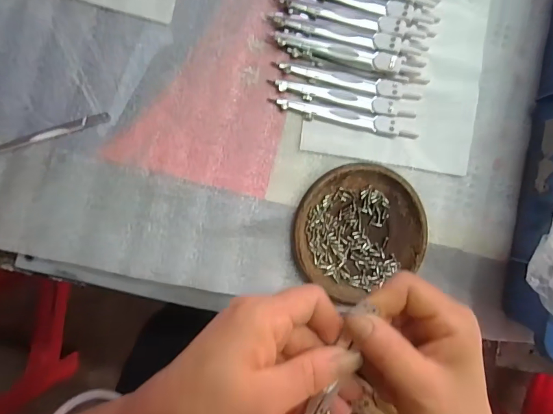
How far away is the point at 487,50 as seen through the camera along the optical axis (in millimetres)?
337

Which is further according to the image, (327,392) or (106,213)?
(106,213)

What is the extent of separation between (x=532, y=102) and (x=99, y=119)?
1.236ft

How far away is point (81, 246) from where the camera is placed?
0.30 metres

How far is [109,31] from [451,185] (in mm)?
316

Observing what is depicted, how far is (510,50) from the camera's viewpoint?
0.34 metres

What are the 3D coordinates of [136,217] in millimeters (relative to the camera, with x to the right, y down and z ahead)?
(-105, 8, 305)

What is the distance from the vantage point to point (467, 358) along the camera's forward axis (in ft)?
0.69

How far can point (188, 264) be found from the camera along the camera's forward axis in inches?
11.99

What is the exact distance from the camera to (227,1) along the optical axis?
32.0 cm

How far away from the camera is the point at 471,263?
33.3 centimetres

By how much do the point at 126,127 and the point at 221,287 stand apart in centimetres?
14.6

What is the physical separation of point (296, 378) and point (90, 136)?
23.7cm

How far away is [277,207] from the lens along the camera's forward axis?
0.32 metres

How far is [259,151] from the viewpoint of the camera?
32.7cm

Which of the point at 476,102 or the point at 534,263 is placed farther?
the point at 476,102

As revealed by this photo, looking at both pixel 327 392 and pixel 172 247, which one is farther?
pixel 172 247

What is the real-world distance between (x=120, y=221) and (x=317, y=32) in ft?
0.72

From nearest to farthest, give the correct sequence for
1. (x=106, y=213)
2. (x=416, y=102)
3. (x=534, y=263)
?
(x=534, y=263) → (x=106, y=213) → (x=416, y=102)

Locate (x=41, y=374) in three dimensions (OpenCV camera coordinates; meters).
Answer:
(-0.457, 0.329, 0.810)

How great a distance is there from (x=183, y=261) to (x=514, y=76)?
33.4 centimetres

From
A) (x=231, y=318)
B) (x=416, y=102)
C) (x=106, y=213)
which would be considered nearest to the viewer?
(x=231, y=318)

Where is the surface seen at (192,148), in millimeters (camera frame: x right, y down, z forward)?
(-67, -48, 319)
